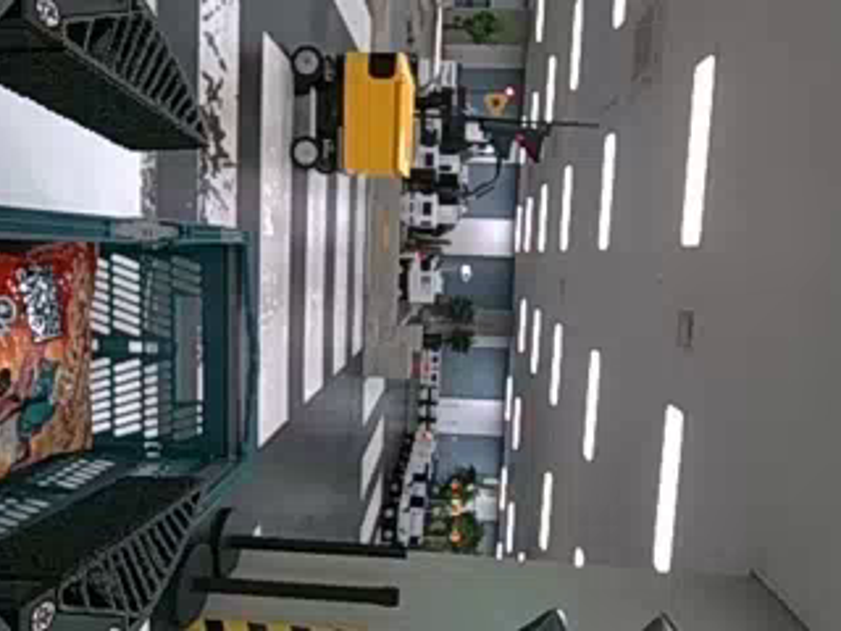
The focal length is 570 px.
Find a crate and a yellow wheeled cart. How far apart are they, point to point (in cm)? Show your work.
Crate: pixel (174, 322), depth ≈ 47.3 cm
Yellow wheeled cart: pixel (361, 85), depth ≈ 343.1 cm
Gap in the image plane ≈ 139.0 cm
Depth gap = 343.1 - 47.3 = 295.8 cm
Distance = √(gap in the image plane² + depth gap²) = √(139.0² + 295.8²) = 326.8 cm
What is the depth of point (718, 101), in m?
3.68
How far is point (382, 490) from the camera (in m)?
8.92
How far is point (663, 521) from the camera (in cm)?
414.1
